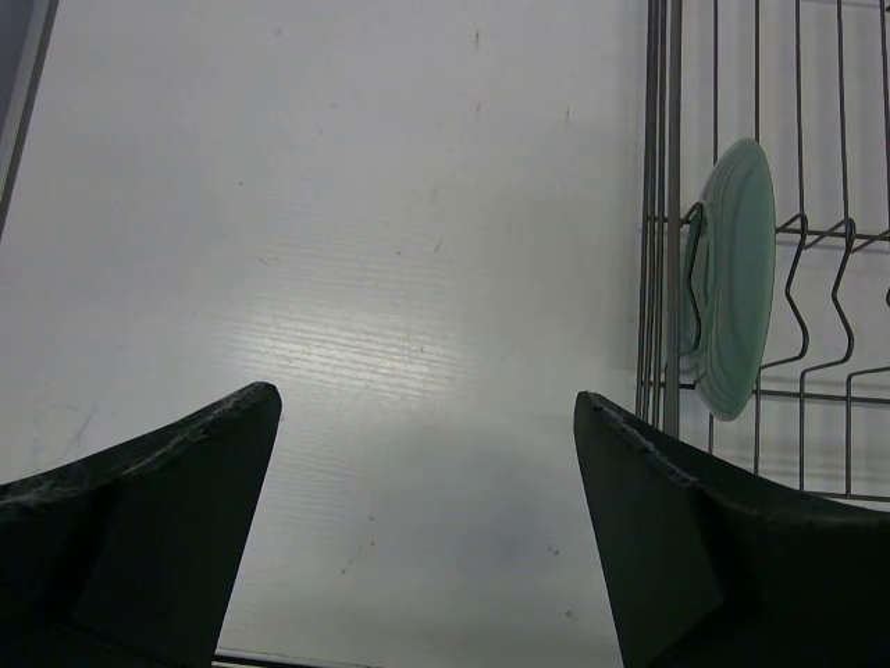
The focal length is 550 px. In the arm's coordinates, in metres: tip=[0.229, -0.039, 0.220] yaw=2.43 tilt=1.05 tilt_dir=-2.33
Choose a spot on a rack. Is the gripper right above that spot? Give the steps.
Rack: at (755, 59)
Spot straight below the gripper: (414, 416)
Offset right in the image ~ 0.242 m
Offset up in the image ~ 0.256 m
Image right, in the arm's axes = (cos(yaw), sin(yaw)) = (cos(2.43), sin(2.43)) = (-0.757, 0.653)
Image up, in the arm's axes = (-sin(yaw), cos(yaw)) = (-0.653, -0.757)
Move = offset right * image right + offset up * image up = 0.242 * (-0.757, 0.653) + 0.256 * (-0.653, -0.757) = (-0.350, -0.036) m
Goal = tip + move = (0.229, -0.039) + (-0.350, -0.036) = (-0.121, -0.075) m
Length of the move = sqrt((-0.350)**2 + (-0.036)**2) = 0.352 m
Lined up (within 0.02 m)? 0.352 >= 0.02, so no
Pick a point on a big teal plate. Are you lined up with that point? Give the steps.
Big teal plate: at (730, 242)
Spot straight below the gripper: (414, 416)
Offset right in the image ~ 0.141 m
Offset up in the image ~ 0.075 m
Image right, in the arm's axes = (cos(yaw), sin(yaw)) = (cos(2.43), sin(2.43)) = (-0.757, 0.653)
Image up, in the arm's axes = (-sin(yaw), cos(yaw)) = (-0.653, -0.757)
Move = offset right * image right + offset up * image up = 0.141 * (-0.757, 0.653) + 0.075 * (-0.653, -0.757) = (-0.156, 0.035) m
Goal = tip + move = (0.229, -0.039) + (-0.156, 0.035) = (0.073, -0.004) m
Length of the move = sqrt((-0.156)**2 + 0.035**2) = 0.160 m
Lined up (within 0.02 m)? 0.160 >= 0.02, so no
